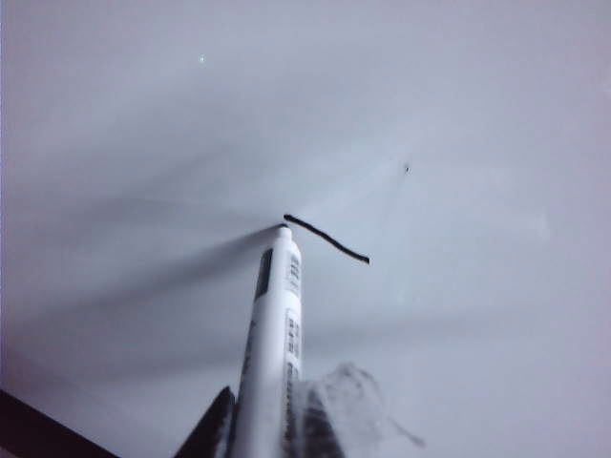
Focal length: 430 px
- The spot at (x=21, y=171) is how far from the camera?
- About 234 mm
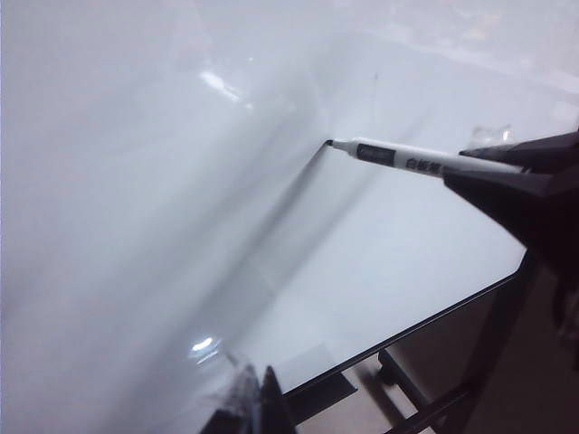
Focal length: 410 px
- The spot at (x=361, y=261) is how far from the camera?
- About 408 mm
